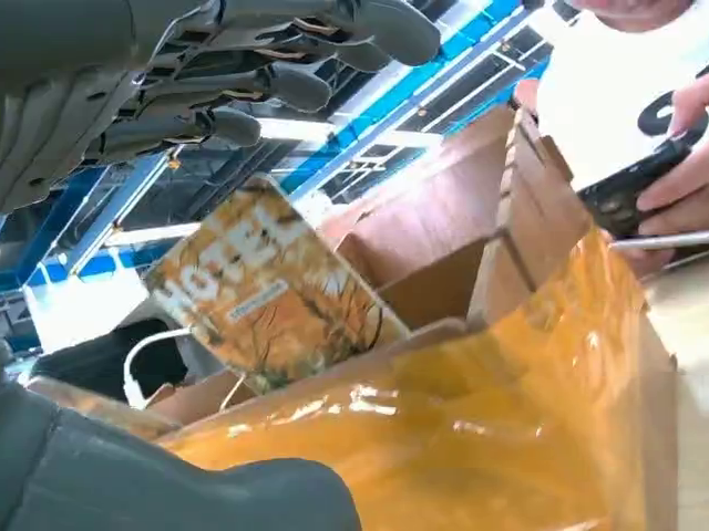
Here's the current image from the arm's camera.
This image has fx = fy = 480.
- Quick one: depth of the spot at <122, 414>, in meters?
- 0.14m
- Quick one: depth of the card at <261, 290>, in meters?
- 0.10m
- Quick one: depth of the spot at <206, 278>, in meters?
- 0.11m
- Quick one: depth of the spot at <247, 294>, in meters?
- 0.11m
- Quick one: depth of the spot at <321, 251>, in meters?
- 0.09m
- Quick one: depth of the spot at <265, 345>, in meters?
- 0.11m
